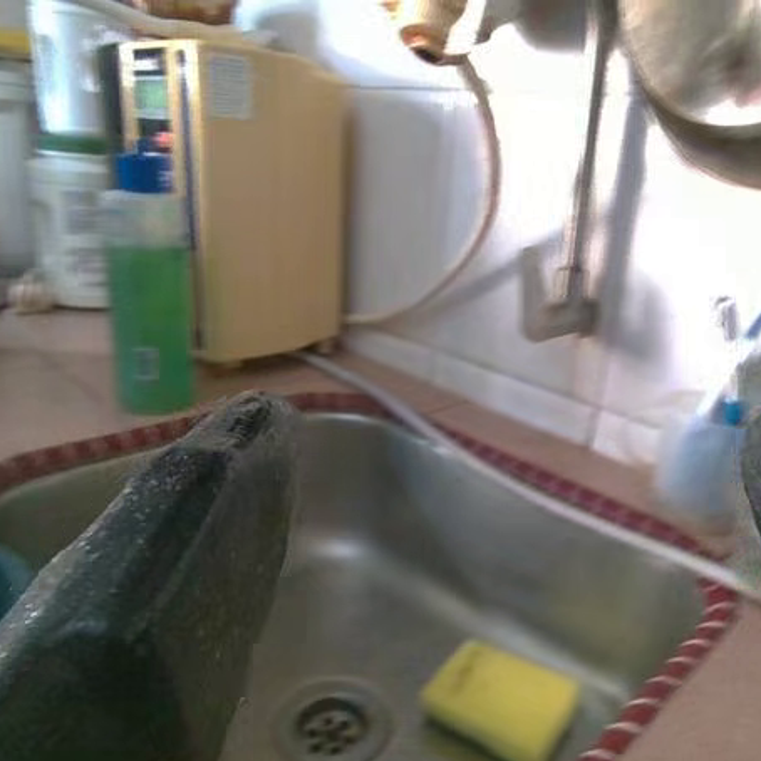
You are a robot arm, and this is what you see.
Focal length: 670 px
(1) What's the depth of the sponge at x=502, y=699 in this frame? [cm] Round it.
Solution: 47
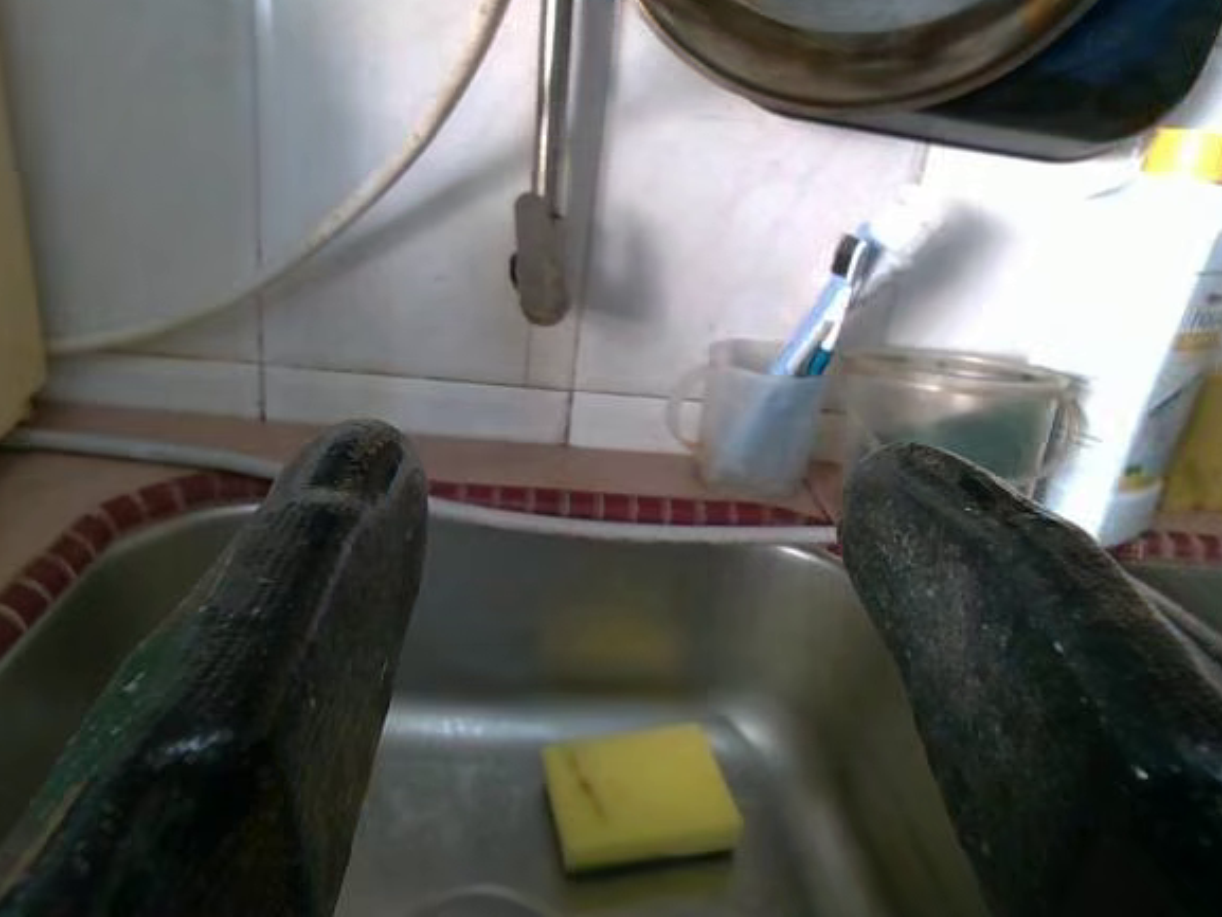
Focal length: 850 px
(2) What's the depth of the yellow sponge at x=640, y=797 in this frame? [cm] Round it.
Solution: 45
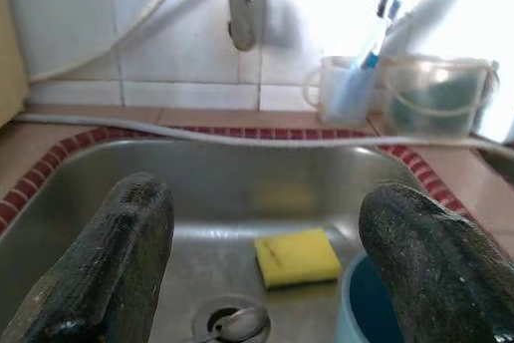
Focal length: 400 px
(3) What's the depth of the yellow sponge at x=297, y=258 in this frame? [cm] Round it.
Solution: 49
